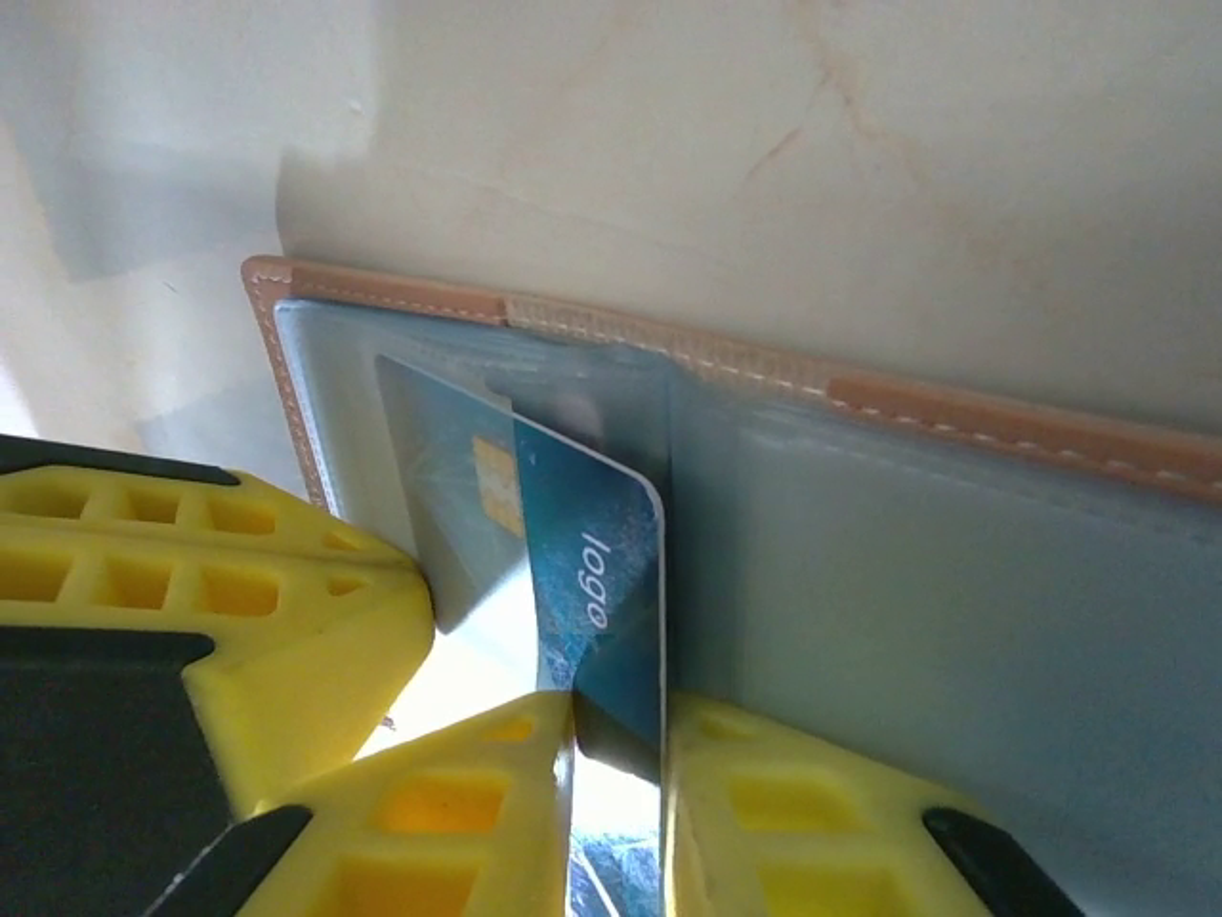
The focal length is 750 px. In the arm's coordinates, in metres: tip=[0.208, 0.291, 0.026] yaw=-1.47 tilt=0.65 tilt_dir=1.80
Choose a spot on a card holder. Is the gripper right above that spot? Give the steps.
Card holder: pixel (955, 409)
Spot straight below the gripper: (618, 726)
Error right in the picture ≈ 0.026 m
Error up in the picture ≈ 0.049 m
Picture right, in the arm's axes = (cos(yaw), sin(yaw)) = (cos(-1.47), sin(-1.47)) = (0.101, -0.995)
Picture up, in the arm's axes = (-sin(yaw), cos(yaw)) = (0.995, 0.101)
Move = error right × picture right + error up × picture up = 0.026 × (0.101, -0.995) + 0.049 × (0.995, 0.101) = (0.051, -0.021) m
Goal = tip + move = (0.208, 0.291) + (0.051, -0.021) = (0.259, 0.270) m
Distance to move = √(0.051² + (-0.021)²) = 0.055 m
Lined up (within 0.02 m)? 0.055 ≥ 0.02, so no
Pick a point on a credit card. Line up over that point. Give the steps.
Credit card: pixel (592, 575)
Spot straight below the gripper: (618, 726)
Error right in the picture ≈ -0.005 m
Error up in the picture ≈ 0.023 m
Picture right, in the arm's axes = (cos(yaw), sin(yaw)) = (cos(-1.47), sin(-1.47)) = (0.101, -0.995)
Picture up, in the arm's axes = (-sin(yaw), cos(yaw)) = (0.995, 0.101)
Move = error right × picture right + error up × picture up = -0.005 × (0.101, -0.995) + 0.023 × (0.995, 0.101) = (0.022, 0.007) m
Goal = tip + move = (0.208, 0.291) + (0.022, 0.007) = (0.230, 0.298) m
Distance to move = √(0.022² + 0.007²) = 0.023 m
Lined up already (within 0.02 m)? 0.023 ≥ 0.02, so no
